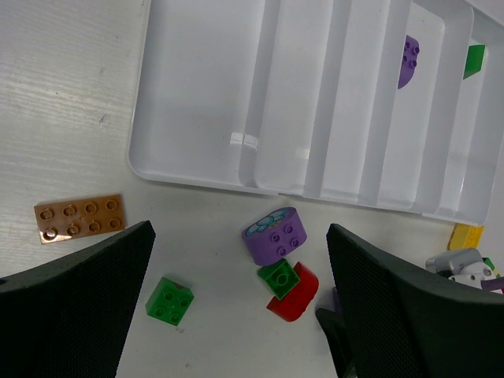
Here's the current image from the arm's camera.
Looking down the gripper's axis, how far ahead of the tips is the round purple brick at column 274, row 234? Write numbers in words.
Seven centimetres
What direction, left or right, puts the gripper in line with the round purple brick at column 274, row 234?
Right
